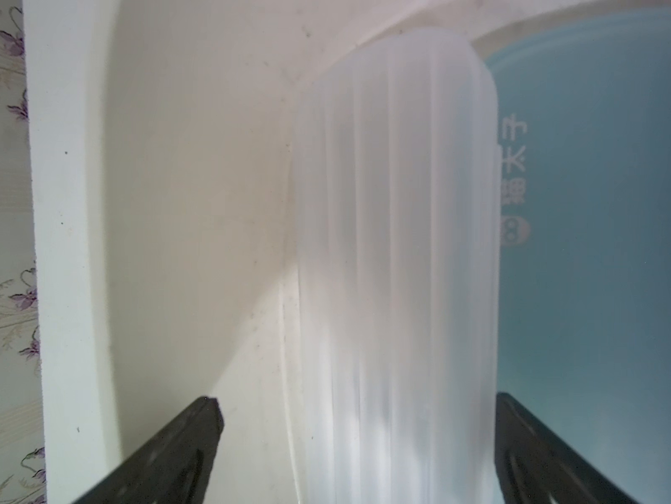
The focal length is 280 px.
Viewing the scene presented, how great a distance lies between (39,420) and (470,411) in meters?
0.475

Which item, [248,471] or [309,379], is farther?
[248,471]

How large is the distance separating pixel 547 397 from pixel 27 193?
44.4 cm

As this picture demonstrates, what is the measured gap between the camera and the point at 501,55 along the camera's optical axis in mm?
93

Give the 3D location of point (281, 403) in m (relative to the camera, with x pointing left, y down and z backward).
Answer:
(0.029, 0.079, -0.161)

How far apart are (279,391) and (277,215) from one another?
9.1 cm

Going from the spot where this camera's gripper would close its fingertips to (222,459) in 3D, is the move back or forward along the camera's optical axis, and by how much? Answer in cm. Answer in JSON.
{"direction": "forward", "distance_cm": 9.3}

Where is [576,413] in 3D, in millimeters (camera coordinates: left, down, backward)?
(-81, 50, -89)

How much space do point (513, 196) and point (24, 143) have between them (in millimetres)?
420

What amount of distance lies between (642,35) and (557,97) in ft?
0.079

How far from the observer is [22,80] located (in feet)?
0.906

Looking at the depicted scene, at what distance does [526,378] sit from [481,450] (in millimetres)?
29

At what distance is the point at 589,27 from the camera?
82 mm

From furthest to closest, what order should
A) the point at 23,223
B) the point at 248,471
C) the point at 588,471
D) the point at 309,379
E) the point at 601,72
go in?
1. the point at 23,223
2. the point at 248,471
3. the point at 309,379
4. the point at 601,72
5. the point at 588,471

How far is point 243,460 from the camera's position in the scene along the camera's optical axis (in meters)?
0.180

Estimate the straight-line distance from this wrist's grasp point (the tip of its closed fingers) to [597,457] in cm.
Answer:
8.1

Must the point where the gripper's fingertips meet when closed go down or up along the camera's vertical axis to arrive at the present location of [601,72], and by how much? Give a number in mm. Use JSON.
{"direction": "up", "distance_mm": 101}

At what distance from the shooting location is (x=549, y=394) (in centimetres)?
9.2

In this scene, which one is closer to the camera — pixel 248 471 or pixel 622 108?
pixel 622 108

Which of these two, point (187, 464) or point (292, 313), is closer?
point (187, 464)

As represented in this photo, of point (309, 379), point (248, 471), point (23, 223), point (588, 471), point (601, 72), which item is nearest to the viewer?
point (588, 471)

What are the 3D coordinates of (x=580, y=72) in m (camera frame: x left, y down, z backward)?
(-0.077, -0.053, -0.083)

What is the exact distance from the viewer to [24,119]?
289 millimetres

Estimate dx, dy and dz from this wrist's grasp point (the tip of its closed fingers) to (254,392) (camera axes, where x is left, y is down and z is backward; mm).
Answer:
(54, 27, -74)

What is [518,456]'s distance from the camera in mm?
76

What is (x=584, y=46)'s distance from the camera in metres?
0.082

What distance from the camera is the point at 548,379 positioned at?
9.2 cm
